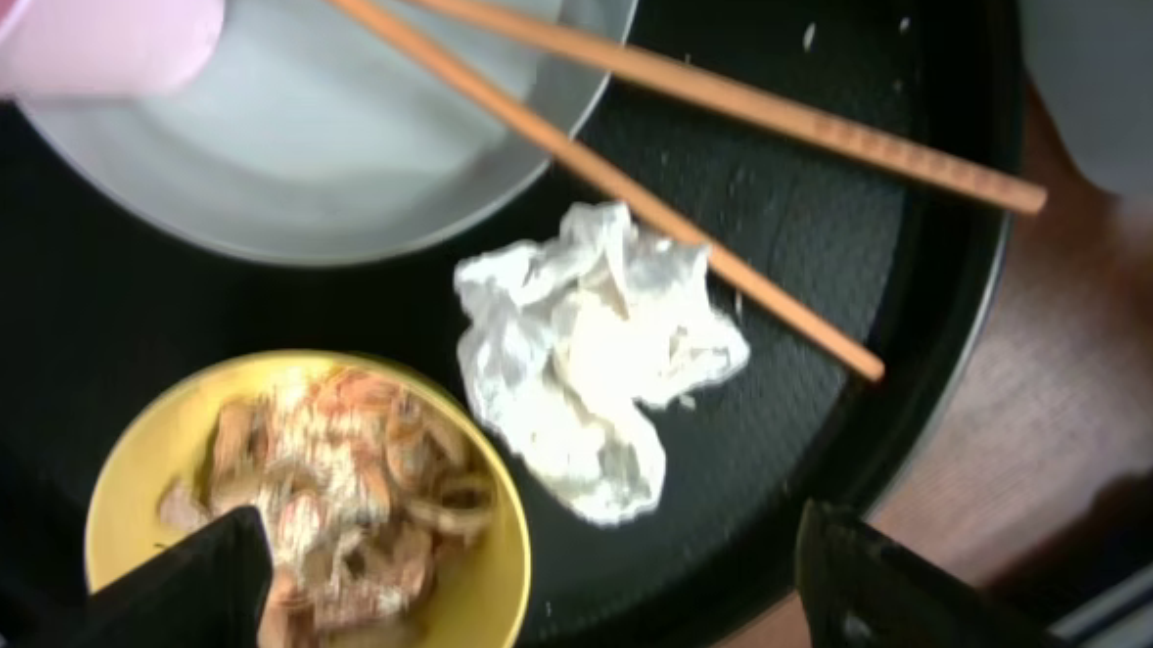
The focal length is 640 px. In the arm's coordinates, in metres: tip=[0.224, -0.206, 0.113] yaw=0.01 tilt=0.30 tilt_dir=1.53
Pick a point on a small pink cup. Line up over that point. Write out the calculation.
Small pink cup: pixel (30, 26)
Going straight down, the gripper lands at: (529, 393)
Offset right in the picture ≈ -0.091 m
Offset up in the picture ≈ 0.081 m
Picture right, in the arm's axes = (cos(yaw), sin(yaw)) = (cos(0.01), sin(0.01)) = (1.000, 0.010)
Picture up, in the arm's axes = (-sin(yaw), cos(yaw)) = (-0.010, 1.000)
Move = offset right * picture right + offset up * picture up = -0.091 * (1.000, 0.010) + 0.081 * (-0.010, 1.000) = (-0.092, 0.080) m
Goal = tip + move = (0.224, -0.206) + (-0.092, 0.080) = (0.132, -0.126) m
Distance to move = sqrt((-0.092)^2 + 0.080^2) = 0.122 m
Lined up before the move (within 0.02 m)? 0.122 >= 0.02, so no
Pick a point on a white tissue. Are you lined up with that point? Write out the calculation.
White tissue: pixel (599, 333)
Going straight down, the gripper lands at: (529, 393)
Offset right in the picture ≈ 0.019 m
Offset up in the picture ≈ 0.016 m
Picture right, in the arm's axes = (cos(yaw), sin(yaw)) = (cos(0.01), sin(0.01)) = (1.000, 0.010)
Picture up, in the arm's axes = (-sin(yaw), cos(yaw)) = (-0.010, 1.000)
Move = offset right * picture right + offset up * picture up = 0.019 * (1.000, 0.010) + 0.016 * (-0.010, 1.000) = (0.019, 0.016) m
Goal = tip + move = (0.224, -0.206) + (0.019, 0.016) = (0.243, -0.190) m
Distance to move = sqrt(0.019^2 + 0.016^2) = 0.025 m
Lined up (within 0.02 m)? 0.025 >= 0.02, so no
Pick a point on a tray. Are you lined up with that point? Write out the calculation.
Tray: pixel (73, 310)
Going straight down, the gripper lands at: (529, 393)
Offset right in the picture ≈ -0.151 m
Offset up in the picture ≈ 0.016 m
Picture right, in the arm's axes = (cos(yaw), sin(yaw)) = (cos(0.01), sin(0.01)) = (1.000, 0.010)
Picture up, in the arm's axes = (-sin(yaw), cos(yaw)) = (-0.010, 1.000)
Move = offset right * picture right + offset up * picture up = -0.151 * (1.000, 0.010) + 0.016 * (-0.010, 1.000) = (-0.151, 0.014) m
Goal = tip + move = (0.224, -0.206) + (-0.151, 0.014) = (0.073, -0.192) m
Distance to move = sqrt((-0.151)^2 + 0.014^2) = 0.152 m
Lined up (within 0.02 m)? 0.152 >= 0.02, so no
